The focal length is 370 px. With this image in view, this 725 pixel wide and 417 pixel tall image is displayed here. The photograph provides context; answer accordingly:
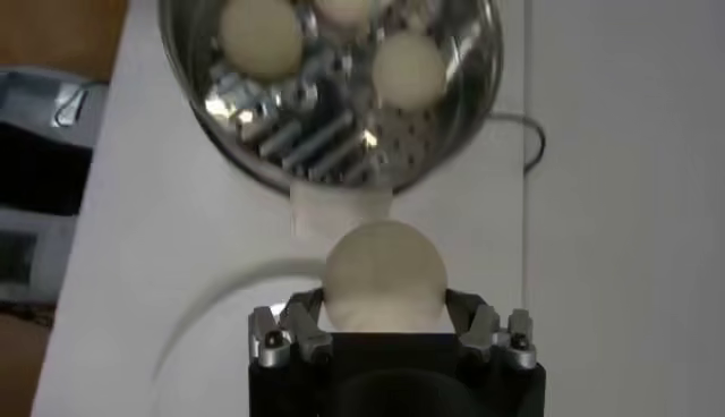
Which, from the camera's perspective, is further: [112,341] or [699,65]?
[699,65]

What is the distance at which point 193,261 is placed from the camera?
461 mm

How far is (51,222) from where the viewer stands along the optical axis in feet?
2.796

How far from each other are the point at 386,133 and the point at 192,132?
10.91 inches

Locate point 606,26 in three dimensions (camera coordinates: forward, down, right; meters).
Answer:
(0.661, -0.330, 0.431)

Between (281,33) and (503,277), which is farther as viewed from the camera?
(503,277)

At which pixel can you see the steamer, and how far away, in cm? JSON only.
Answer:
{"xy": [329, 102], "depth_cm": 37.0}

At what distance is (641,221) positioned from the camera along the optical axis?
0.617m

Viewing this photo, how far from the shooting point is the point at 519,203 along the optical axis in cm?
57.6

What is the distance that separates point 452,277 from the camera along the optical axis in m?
0.533

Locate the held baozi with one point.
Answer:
(385, 278)

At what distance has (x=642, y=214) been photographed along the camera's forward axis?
2.033 ft

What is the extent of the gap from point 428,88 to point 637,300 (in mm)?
499

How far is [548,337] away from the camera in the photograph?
53.7cm

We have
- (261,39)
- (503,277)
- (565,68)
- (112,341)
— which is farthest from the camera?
(565,68)

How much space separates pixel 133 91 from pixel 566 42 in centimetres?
68.8

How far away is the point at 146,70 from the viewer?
496mm

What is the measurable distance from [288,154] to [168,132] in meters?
0.230

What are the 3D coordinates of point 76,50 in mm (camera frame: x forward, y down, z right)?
(1159, -503, -915)
